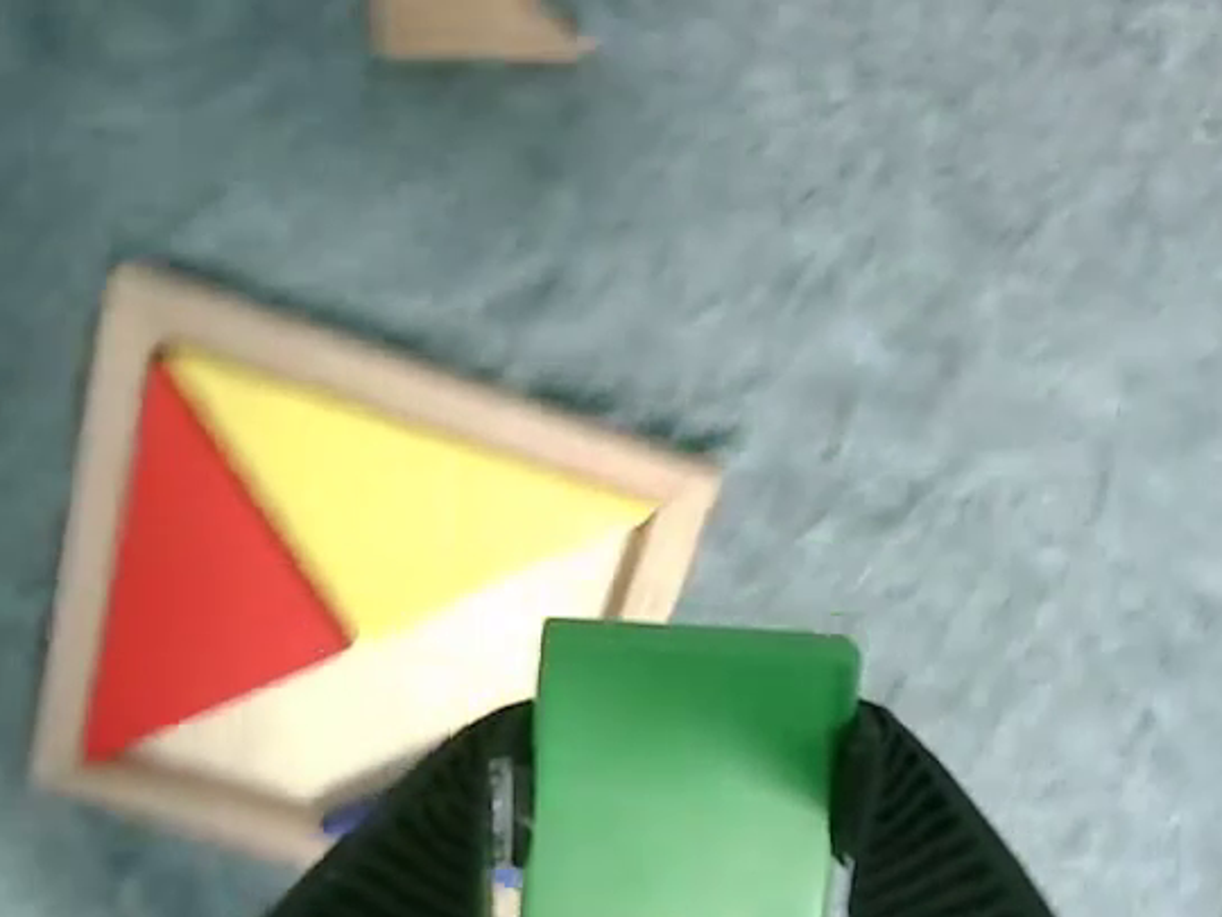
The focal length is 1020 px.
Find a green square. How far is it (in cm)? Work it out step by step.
Position in the image: (682, 736)
Endpoints: (535, 777), (828, 796)
Size in pixels = sqrt((828 - 535)**2 + (796 - 777)**2) = 294 px
Physical size ~ 3.4 cm
Distance = focal length * physical size / size in pixels = 1020 * 3.4 / 294 = 11.8 cm
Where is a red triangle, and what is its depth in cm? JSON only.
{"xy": [216, 612], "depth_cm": 21.5}
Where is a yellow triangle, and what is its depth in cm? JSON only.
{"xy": [401, 519], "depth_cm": 20.8}
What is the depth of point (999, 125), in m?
0.191
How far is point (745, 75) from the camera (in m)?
0.188
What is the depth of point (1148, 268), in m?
0.201
